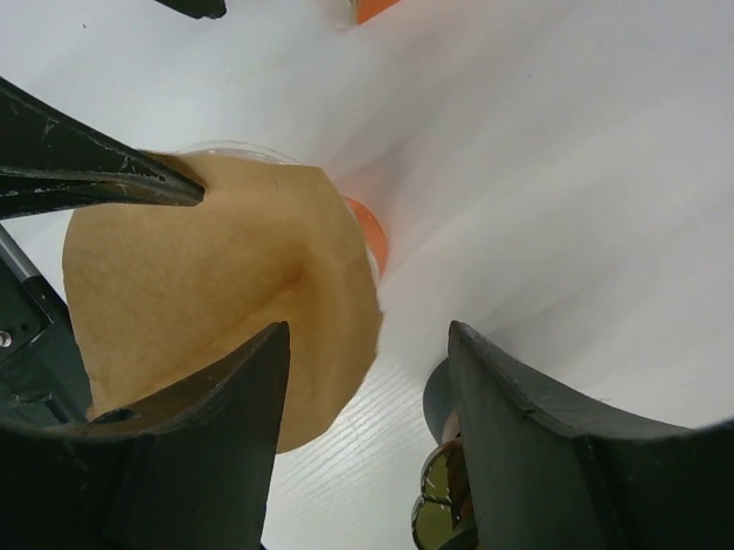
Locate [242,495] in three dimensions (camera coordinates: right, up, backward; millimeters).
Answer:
(-26, -47, -96)

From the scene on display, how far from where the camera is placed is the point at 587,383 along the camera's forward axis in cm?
35.8

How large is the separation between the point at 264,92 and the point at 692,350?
15.28 inches

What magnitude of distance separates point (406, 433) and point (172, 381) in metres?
0.251

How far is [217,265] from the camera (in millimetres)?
169

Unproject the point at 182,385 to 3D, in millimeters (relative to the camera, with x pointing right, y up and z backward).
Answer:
(-37, -23, -93)

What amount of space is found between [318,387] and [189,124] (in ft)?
0.919

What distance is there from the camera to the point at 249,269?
17.2cm

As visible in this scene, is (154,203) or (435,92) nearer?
(154,203)

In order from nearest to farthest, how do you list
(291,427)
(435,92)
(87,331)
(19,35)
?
(87,331) < (291,427) < (435,92) < (19,35)

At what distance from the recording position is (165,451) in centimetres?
6.1

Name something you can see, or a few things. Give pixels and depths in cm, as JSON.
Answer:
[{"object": "filter", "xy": [214, 300], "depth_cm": 17.1}]

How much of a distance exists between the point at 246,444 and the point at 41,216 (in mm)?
387

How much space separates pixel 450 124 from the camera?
346 mm

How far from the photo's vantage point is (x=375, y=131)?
0.351 meters

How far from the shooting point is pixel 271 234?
0.543 ft

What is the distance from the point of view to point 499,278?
0.355m

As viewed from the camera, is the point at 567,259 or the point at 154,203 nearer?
the point at 154,203
